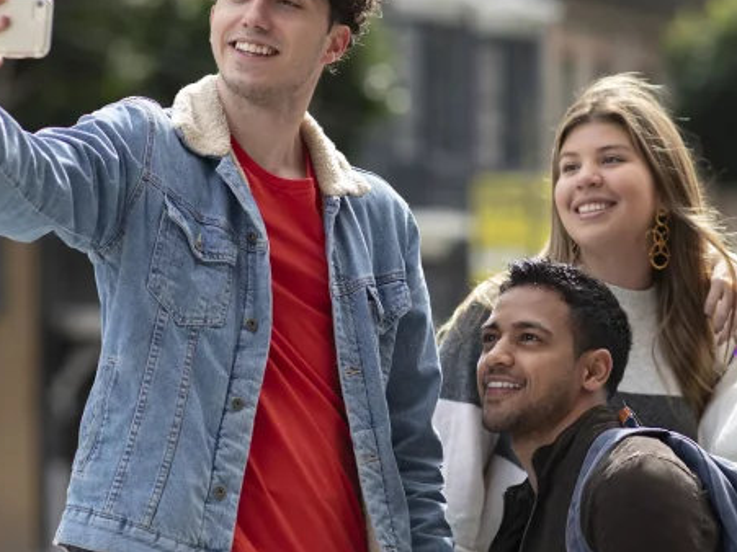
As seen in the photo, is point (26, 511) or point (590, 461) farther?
point (26, 511)

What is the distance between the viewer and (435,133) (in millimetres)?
44222

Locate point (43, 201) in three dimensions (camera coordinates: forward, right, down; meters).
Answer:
(4.20, -0.50, -0.12)

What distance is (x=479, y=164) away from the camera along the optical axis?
45361 millimetres

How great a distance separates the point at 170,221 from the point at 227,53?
307mm

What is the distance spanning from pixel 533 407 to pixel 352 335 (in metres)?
0.33

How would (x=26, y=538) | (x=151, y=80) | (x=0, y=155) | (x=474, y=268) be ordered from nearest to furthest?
(x=0, y=155), (x=151, y=80), (x=26, y=538), (x=474, y=268)

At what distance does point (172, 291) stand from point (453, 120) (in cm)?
4044

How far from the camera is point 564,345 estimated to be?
4.54 metres

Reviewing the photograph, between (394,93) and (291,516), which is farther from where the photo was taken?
(394,93)

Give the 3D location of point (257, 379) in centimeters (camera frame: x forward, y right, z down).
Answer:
(436, -18, 17)

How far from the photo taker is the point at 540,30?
47.3 metres

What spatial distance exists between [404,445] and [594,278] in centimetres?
44

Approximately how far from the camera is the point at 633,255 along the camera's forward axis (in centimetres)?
530

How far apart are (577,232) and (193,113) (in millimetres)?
988

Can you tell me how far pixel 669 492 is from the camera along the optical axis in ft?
13.8

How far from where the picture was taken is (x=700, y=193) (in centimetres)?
534

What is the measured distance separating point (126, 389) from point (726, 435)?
128cm

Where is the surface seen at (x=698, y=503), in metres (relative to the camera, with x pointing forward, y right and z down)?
(4.24, 0.52, 0.36)

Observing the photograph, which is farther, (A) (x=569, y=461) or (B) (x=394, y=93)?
(B) (x=394, y=93)

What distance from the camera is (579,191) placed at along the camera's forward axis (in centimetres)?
523

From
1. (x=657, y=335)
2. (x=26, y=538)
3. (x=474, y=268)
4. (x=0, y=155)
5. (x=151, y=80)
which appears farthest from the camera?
(x=474, y=268)

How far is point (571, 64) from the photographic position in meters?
49.3
